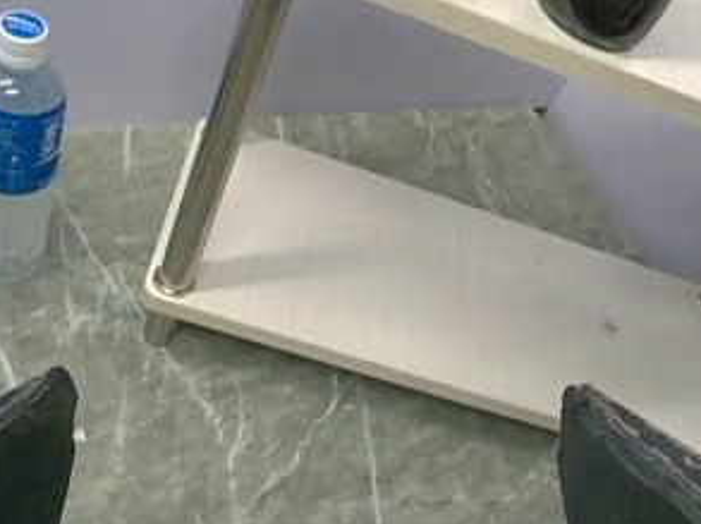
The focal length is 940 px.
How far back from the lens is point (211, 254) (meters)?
About 0.681 meters.
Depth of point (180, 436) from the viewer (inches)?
About 25.6 inches.
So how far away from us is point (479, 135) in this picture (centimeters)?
About 100.8 centimeters.
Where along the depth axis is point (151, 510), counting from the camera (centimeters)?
About 60.9 centimeters.
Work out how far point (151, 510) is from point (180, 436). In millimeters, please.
About 60 millimeters.
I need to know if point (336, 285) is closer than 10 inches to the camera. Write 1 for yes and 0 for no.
0
